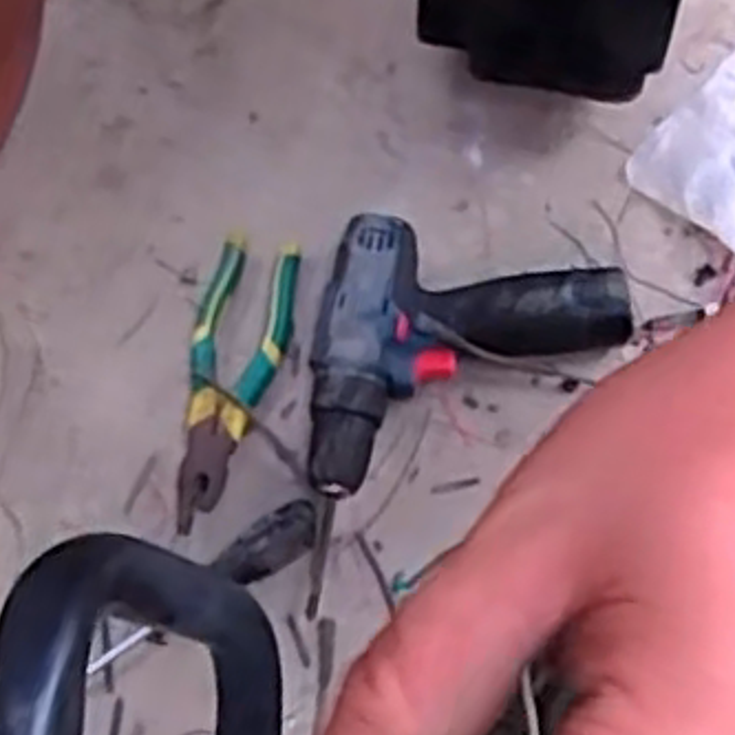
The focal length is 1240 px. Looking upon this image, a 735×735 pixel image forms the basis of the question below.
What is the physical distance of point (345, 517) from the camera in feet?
2.536

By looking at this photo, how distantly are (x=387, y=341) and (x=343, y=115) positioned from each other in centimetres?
20.7

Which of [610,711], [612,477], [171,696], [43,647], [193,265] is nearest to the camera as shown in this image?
[610,711]

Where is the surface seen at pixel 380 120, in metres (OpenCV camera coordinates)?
(0.010, -0.177, 0.891)

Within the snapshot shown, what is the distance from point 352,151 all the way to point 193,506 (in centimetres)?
27.9

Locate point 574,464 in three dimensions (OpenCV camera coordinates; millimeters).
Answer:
(32, 15, 191)

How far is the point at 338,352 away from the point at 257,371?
64 mm

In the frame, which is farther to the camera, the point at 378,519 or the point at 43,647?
the point at 378,519

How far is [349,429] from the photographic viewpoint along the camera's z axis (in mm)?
756

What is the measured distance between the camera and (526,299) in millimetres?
775

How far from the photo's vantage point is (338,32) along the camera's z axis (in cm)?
92.2

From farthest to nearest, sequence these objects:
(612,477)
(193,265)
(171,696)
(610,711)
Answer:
1. (193,265)
2. (171,696)
3. (612,477)
4. (610,711)

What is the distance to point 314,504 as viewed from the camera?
748 mm

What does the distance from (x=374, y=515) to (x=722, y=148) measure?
14.01 inches

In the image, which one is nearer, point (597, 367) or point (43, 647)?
point (43, 647)

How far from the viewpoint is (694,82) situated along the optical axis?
2.911ft

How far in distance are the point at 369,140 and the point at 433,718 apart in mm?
729

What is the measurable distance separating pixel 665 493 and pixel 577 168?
0.717 meters

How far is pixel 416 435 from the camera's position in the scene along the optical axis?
79.7 centimetres

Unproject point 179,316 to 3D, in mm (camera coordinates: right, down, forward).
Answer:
(-124, -34, 831)

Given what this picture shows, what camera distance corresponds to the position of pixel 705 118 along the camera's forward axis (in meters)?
0.874

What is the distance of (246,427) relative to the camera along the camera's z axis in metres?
0.785
